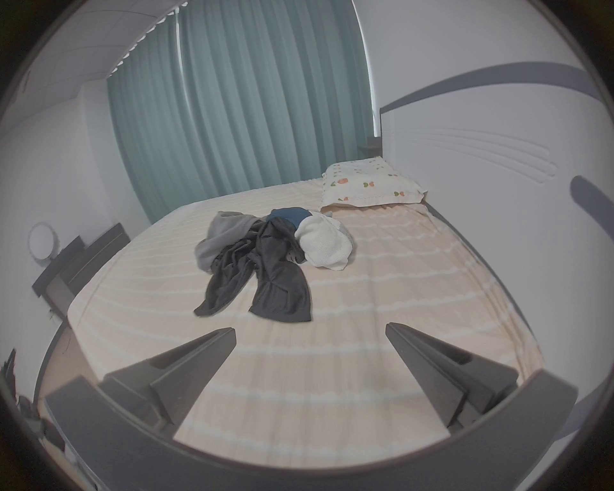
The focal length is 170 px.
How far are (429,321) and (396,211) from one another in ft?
1.467

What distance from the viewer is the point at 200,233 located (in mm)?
755

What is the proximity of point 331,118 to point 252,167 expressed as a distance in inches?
34.49

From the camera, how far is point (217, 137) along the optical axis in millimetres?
1346

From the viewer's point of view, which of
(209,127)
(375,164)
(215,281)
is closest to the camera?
(215,281)

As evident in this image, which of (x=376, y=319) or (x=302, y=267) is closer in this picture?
(x=376, y=319)

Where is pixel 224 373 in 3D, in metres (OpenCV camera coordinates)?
(-0.144, 0.224, 0.228)

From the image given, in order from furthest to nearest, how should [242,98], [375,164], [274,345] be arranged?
[242,98], [375,164], [274,345]

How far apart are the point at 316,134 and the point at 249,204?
90.4cm

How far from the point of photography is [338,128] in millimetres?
1260

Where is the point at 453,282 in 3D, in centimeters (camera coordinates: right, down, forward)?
(32.7, 8.1, 28.9)

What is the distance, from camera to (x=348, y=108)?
1133 mm

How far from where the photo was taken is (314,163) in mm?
1437

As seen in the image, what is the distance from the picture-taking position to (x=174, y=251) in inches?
25.76

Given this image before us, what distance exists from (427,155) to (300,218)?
1.724 ft

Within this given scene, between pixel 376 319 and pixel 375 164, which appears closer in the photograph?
pixel 376 319

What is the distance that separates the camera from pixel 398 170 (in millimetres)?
771

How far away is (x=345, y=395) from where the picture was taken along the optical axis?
18.2cm

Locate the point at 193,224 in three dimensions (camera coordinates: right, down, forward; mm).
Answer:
(-687, -127, 886)

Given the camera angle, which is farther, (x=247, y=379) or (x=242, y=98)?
(x=242, y=98)

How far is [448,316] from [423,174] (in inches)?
21.30

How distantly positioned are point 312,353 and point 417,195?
64.8 cm

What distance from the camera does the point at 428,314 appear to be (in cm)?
25.2
